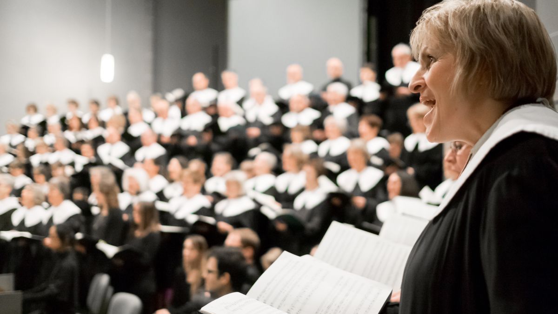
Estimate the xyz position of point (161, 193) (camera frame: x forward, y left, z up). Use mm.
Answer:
(6133, 1402, -431)

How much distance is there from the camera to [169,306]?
4.48 m

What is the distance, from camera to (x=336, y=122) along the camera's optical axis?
5.75 metres

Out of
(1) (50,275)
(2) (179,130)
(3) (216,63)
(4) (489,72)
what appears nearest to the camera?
(4) (489,72)

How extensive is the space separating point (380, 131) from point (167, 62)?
12.8ft

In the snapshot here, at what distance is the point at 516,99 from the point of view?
74cm

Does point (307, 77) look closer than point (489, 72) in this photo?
No

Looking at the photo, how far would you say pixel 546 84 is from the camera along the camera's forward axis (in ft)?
2.47

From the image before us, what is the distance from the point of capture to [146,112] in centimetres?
710

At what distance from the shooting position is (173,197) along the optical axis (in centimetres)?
600

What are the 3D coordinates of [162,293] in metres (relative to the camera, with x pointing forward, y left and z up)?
(4.82, 1.09, -1.28)

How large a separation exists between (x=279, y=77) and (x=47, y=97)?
3.61m

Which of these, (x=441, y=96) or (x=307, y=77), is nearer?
(x=441, y=96)

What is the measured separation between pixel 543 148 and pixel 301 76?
21.6ft

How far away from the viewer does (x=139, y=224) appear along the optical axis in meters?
5.19

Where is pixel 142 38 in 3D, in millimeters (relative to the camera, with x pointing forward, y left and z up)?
(7234, 1915, 1664)

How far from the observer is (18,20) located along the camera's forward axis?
15.5ft

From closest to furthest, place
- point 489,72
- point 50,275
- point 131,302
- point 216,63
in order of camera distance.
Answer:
point 489,72 < point 131,302 < point 50,275 < point 216,63

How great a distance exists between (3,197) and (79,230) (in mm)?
952

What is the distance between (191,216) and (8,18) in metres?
2.52

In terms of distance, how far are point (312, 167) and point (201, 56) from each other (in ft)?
12.6

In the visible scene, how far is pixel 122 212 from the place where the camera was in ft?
18.0

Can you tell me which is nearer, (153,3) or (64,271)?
(64,271)
